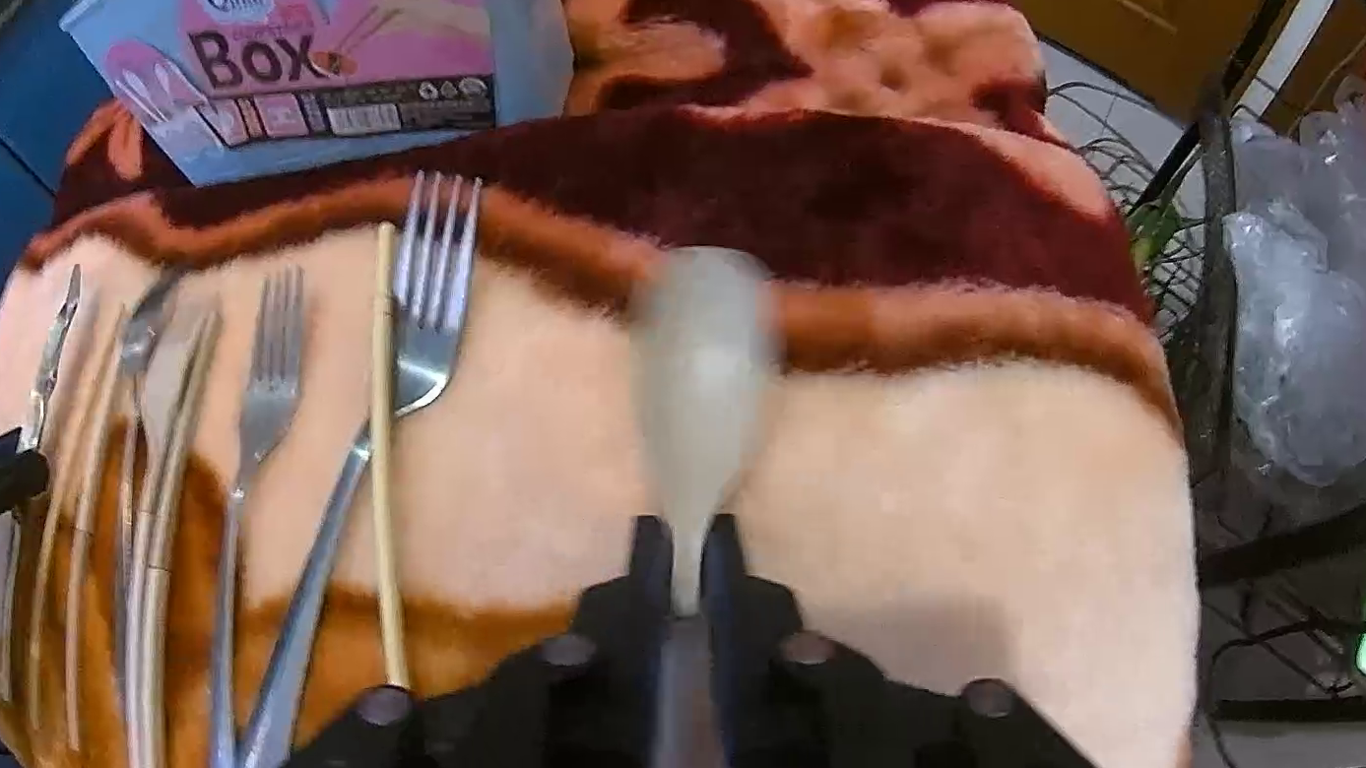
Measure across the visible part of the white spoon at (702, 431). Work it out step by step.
Physical size ≈ 2.4 cm
Edge pixels: (641, 433), (756, 430)
Size in the image = √((756 − 641)² + (433 − 430)²) = 115 px
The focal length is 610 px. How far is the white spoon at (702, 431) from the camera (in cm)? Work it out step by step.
Distance = focal length × physical size / size in the image = 610 × 2.4 / 115 = 12.7 cm
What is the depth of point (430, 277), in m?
0.15
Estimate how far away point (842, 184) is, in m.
0.16
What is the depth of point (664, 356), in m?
0.13
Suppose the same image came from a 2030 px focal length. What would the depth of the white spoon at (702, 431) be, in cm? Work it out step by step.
Distance = focal length × physical size / size in the image = 2030 × 2.4 / 115 = 42.4 cm
